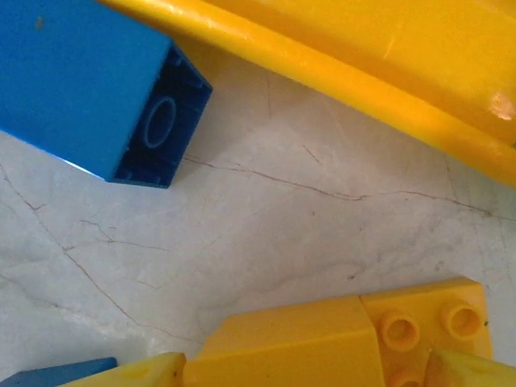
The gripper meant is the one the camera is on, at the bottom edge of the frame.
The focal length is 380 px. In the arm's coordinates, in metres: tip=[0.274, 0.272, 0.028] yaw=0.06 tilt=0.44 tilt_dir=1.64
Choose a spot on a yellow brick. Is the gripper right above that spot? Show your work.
Yellow brick: pixel (286, 381)
Spot straight below the gripper: (306, 371)
Error right in the picture ≈ -0.004 m
Error up in the picture ≈ 0.004 m
Picture right, in the arm's axes = (cos(yaw), sin(yaw)) = (cos(0.06), sin(0.06)) = (0.998, 0.060)
Picture up, in the arm's axes = (-sin(yaw), cos(yaw)) = (-0.060, 0.998)
Move = error right × picture right + error up × picture up = -0.004 × (0.998, 0.060) + 0.004 × (-0.060, 0.998) = (-0.004, 0.004) m
Goal = tip + move = (0.274, 0.272) + (-0.004, 0.004) = (0.270, 0.276) m
Distance to move = √((-0.004)² + 0.004²) = 0.006 m
Lined up (within 0.02 m)? 0.006 < 0.02, so yes
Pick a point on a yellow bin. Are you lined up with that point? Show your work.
Yellow bin: pixel (381, 57)
Spot straight below the gripper: (306, 371)
Error right in the picture ≈ 0.014 m
Error up in the picture ≈ 0.066 m
Picture right, in the arm's axes = (cos(yaw), sin(yaw)) = (cos(0.06), sin(0.06)) = (0.998, 0.060)
Picture up, in the arm's axes = (-sin(yaw), cos(yaw)) = (-0.060, 0.998)
Move = error right × picture right + error up × picture up = 0.014 × (0.998, 0.060) + 0.066 × (-0.060, 0.998) = (0.010, 0.067) m
Goal = tip + move = (0.274, 0.272) + (0.010, 0.067) = (0.284, 0.339) m
Distance to move = √(0.010² + 0.067²) = 0.068 m
Lined up (within 0.02 m)? 0.068 ≥ 0.02, so no
